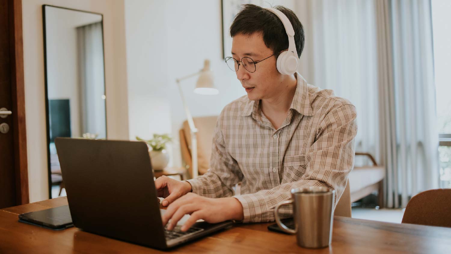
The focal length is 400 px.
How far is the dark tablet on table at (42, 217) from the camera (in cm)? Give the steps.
Edge pixels: (18, 220), (69, 211)
Real span ≈ 13.6 cm
Span in pixels = √((69 − 18)² + (220 − 211)²) = 52 px
Distance from the camera = focal length × real span / span in pixels = 400 × 13.6 / 52 = 104.6 cm
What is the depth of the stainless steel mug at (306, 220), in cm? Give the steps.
Edge pixels: (308, 187), (308, 248)
Real span ≈ 11.6 cm
Span in pixels = 248 − 187 = 61 px
Distance from the camera = focal length × real span / span in pixels = 400 × 11.6 / 61 = 76.1 cm
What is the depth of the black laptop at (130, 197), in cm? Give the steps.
Edge pixels: (63, 183), (233, 223)
Real span ≈ 36.7 cm
Span in pixels = √((233 − 63)² + (223 − 183)²) = 175 px
Distance from the camera = focal length × real span / span in pixels = 400 × 36.7 / 175 = 83.9 cm
